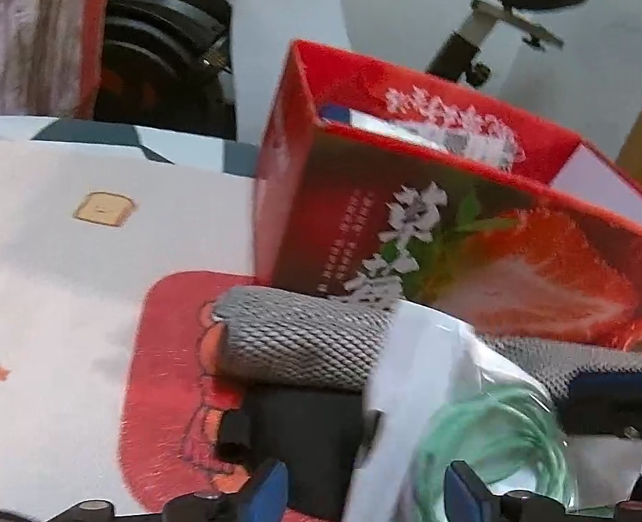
Question: what depth is the surface at (555, 204) at
(in inches)
Answer: 10.3

Question: From where this photo was taken, how far away is the surface at (215, 266)? (in inches)
Answer: 13.4

Question: Estimate the extra distance from the camera to the surface at (223, 97) compared with the surface at (358, 237). (in inches)
Answer: 25.8

Question: Which one's nearer, the surface at (404, 365) or the surface at (518, 335)?
Answer: surface at (404, 365)

Question: What depth would a depth sensor at the camera report for the surface at (318, 469)? (in inches)
Answer: 8.7

